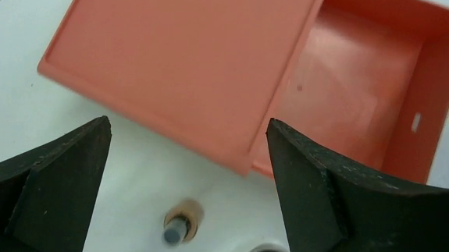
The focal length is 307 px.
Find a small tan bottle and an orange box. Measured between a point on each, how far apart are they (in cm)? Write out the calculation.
Small tan bottle: at (182, 222), depth ≈ 28.9 cm
Orange box: at (184, 48), depth ≈ 25.6 cm
Gap in the image plane ≈ 16.1 cm
Depth gap = 28.9 - 25.6 = 3.3 cm
Total distance = √(gap in the image plane² + depth gap²) = √(16.1² + 3.3²) = 16.4 cm
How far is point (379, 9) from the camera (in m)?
0.297
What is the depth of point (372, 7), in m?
0.299
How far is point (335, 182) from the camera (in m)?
0.076
